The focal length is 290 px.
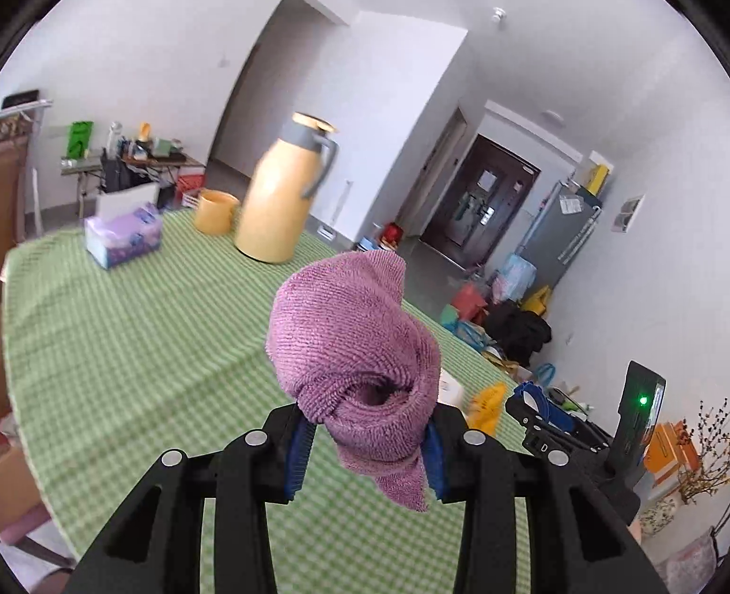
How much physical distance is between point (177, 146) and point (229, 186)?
4.281 feet

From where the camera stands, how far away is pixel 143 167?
144.4cm

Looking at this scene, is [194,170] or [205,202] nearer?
[205,202]

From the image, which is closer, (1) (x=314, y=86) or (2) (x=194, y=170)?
(2) (x=194, y=170)

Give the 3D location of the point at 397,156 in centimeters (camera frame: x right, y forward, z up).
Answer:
(31.4, 260.7, 137.3)

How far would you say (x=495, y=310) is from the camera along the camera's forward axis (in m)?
2.018

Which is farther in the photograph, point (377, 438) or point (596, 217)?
point (596, 217)

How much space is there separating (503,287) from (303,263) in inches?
91.98

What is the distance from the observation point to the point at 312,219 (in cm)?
317.4

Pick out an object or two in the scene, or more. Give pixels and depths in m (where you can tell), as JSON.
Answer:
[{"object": "cluttered side table", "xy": [130, 162]}, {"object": "grey fridge", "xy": [558, 238], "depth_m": 2.480}, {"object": "green-checked table", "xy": [130, 333], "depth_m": 0.295}, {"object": "purple cloth", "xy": [352, 342], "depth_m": 0.086}]

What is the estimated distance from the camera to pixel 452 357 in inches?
24.80

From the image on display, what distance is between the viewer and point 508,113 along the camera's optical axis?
11.465 ft

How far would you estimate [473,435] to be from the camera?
7.4 cm

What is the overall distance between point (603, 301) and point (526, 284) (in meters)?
1.067

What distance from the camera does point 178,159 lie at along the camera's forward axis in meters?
1.720

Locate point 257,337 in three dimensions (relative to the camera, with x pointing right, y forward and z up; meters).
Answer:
(-0.161, 0.415, -0.059)

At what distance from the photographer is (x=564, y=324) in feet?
5.950

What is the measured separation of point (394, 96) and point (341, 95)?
626mm
